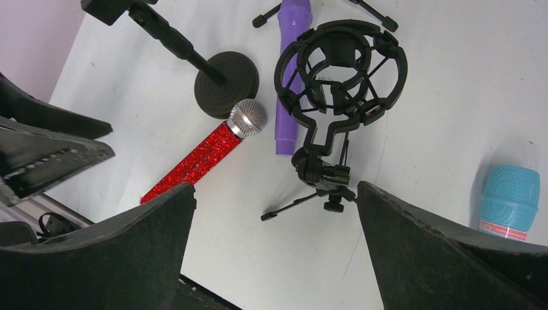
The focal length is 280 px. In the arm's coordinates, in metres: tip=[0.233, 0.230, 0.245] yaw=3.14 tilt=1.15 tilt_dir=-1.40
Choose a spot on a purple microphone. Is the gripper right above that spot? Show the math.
Purple microphone: at (288, 16)
Spot straight below the gripper: (332, 205)
Offset right in the picture ≈ -0.048 m
Offset up in the picture ≈ 0.259 m
Picture right, in the arm's axes = (cos(yaw), sin(yaw)) = (cos(3.14), sin(3.14)) = (-1.000, 0.002)
Picture up, in the arm's axes = (-sin(yaw), cos(yaw)) = (-0.002, -1.000)
Move = offset right · picture right + offset up · picture up = -0.048 · (-1.000, 0.002) + 0.259 · (-0.002, -1.000) = (0.047, -0.259) m
Target = tip + move = (0.233, 0.230) + (0.047, -0.259) = (0.280, -0.029) m
Length of the move = √(0.047² + (-0.259)²) = 0.263 m
Lined up (within 0.02 m)? 0.263 ≥ 0.02, so no
